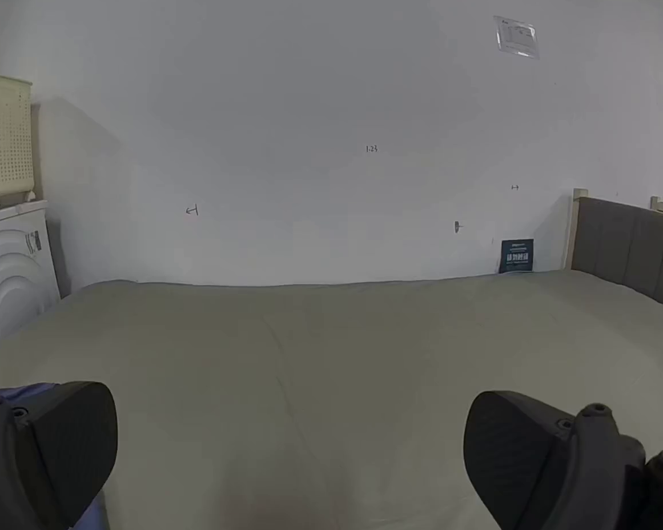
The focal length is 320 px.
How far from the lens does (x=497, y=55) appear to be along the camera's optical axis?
1.010m

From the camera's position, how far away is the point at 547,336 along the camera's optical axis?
700 mm

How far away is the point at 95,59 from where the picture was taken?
84.1 centimetres

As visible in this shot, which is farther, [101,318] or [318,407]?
[101,318]

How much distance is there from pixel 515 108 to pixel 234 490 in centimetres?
145.6

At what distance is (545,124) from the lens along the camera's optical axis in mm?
1108

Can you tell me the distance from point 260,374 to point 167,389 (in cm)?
18.3

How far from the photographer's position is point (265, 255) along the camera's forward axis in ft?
3.730

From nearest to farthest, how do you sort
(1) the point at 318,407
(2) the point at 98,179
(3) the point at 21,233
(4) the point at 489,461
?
1. (4) the point at 489,461
2. (1) the point at 318,407
3. (3) the point at 21,233
4. (2) the point at 98,179

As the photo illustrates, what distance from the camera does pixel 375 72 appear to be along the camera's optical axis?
3.263 ft

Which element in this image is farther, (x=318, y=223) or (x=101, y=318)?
(x=318, y=223)

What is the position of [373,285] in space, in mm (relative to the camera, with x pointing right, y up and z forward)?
(145, -72, 1104)

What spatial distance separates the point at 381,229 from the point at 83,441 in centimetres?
113.6

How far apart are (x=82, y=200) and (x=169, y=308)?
0.629 m

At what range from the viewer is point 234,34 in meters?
0.899

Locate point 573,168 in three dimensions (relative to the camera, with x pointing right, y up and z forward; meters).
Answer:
(1.109, 0.404, 1.174)

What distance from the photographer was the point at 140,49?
0.864m

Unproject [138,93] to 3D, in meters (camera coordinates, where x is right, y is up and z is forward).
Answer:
(-0.688, 0.617, 0.916)

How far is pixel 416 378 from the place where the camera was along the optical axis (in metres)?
0.594

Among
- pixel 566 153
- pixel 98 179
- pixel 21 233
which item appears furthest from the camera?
pixel 566 153

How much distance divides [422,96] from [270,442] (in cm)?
113.5

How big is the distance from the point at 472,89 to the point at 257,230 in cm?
97.3
